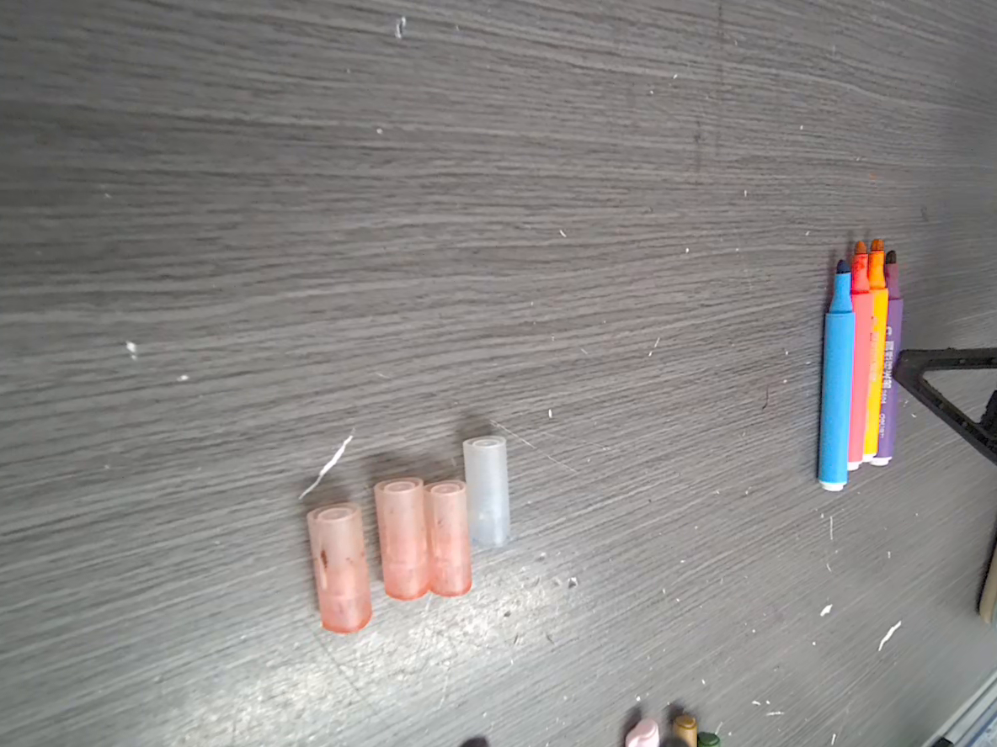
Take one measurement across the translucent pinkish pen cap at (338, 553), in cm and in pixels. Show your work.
Physical size ~ 3.8 cm
Endpoints: (332, 504), (348, 632)
Size in pixels = sqrt((348 - 332)**2 + (632 - 504)**2) = 129 px
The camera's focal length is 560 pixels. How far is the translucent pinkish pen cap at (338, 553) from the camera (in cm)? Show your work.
Depth = focal length * physical size / size in pixels = 560 * 3.8 / 129 = 16.5 cm
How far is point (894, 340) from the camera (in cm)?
35.1
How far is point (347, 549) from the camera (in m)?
0.170
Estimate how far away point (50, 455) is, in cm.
13.9
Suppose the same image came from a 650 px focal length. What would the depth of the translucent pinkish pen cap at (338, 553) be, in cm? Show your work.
Depth = focal length * physical size / size in pixels = 650 * 3.8 / 129 = 19.1 cm
